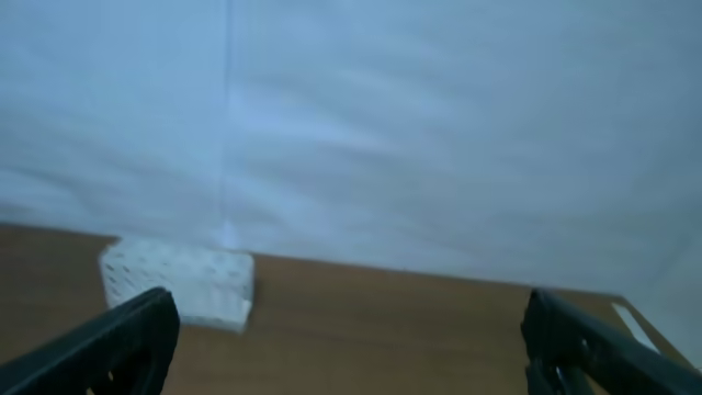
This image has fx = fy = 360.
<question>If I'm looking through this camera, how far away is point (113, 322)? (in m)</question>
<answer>0.079 metres</answer>
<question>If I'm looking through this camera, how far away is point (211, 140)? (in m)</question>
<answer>0.553 metres</answer>
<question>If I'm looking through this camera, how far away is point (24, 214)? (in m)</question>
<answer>0.603 metres</answer>
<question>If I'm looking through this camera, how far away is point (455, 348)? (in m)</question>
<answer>0.523 metres</answer>
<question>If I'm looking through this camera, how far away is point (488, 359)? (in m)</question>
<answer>0.514 metres</answer>
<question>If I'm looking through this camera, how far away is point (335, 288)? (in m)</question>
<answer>0.599 metres</answer>
